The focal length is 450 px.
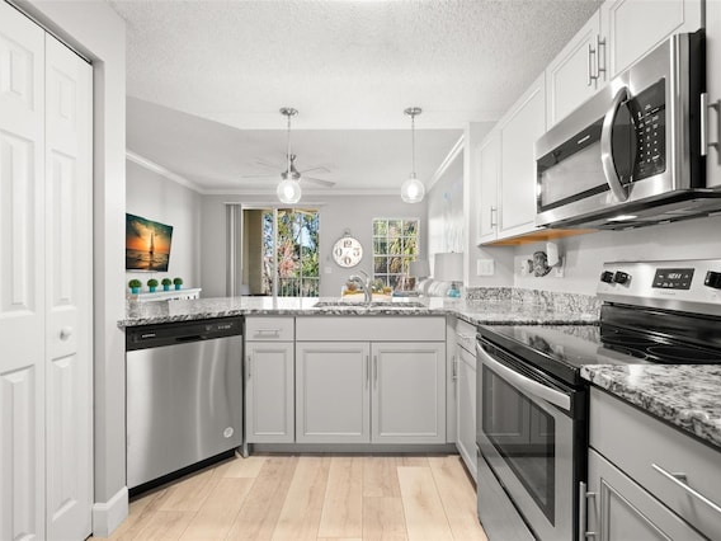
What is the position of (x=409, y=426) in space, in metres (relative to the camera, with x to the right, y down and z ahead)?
(0.29, 0.94, 2.69)

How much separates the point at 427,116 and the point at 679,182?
2.67 metres

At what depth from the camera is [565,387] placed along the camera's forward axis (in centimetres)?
112

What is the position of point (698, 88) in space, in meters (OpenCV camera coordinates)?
(0.86, -0.46, 1.13)

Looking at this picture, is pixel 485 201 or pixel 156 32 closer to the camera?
pixel 156 32

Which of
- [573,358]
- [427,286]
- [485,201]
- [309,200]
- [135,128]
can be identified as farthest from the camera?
[309,200]

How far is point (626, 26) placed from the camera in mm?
1474

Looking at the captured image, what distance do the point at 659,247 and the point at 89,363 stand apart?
2405 millimetres

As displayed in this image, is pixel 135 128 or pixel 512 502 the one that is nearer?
pixel 512 502

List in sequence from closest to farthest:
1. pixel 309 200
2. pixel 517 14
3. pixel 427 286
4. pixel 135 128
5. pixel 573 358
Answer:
pixel 573 358 → pixel 517 14 → pixel 135 128 → pixel 427 286 → pixel 309 200

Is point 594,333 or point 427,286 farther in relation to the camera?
point 427,286

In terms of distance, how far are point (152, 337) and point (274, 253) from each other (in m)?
5.84

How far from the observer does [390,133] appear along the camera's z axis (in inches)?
180

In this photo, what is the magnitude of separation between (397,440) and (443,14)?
2334 millimetres

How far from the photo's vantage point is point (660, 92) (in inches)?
47.3

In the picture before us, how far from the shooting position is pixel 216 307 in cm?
269

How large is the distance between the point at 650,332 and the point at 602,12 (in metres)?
1.16

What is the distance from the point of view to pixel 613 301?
5.95ft

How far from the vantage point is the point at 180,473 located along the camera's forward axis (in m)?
2.40

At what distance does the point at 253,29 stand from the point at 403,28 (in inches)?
30.4

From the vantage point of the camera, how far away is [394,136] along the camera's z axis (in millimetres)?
4676

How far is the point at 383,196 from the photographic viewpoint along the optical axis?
25.9 feet

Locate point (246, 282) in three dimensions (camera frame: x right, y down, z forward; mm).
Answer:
(-2048, 217, 8023)
